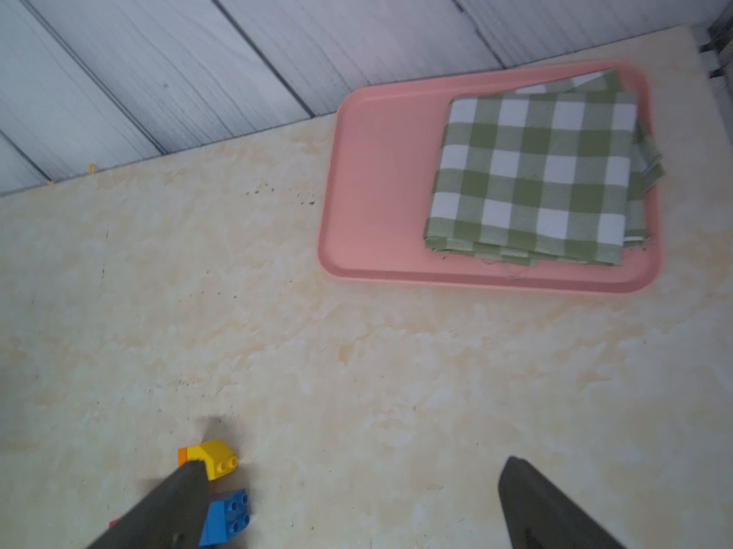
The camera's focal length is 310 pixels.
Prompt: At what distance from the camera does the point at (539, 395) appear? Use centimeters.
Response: The point at (539, 395) appears at a camera distance of 26.4 centimeters.

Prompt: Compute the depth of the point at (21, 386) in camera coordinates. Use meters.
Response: From where the picture was taken, the point at (21, 386) is about 0.391 meters away.

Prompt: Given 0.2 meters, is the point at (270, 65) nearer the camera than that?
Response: No

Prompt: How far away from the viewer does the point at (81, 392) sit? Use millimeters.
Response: The camera is separated from the point at (81, 392) by 367 millimeters.

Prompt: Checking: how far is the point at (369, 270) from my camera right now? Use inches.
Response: Along the camera's viewing axis, the point at (369, 270) is 12.6 inches out.

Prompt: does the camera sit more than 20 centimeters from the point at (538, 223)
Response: Yes

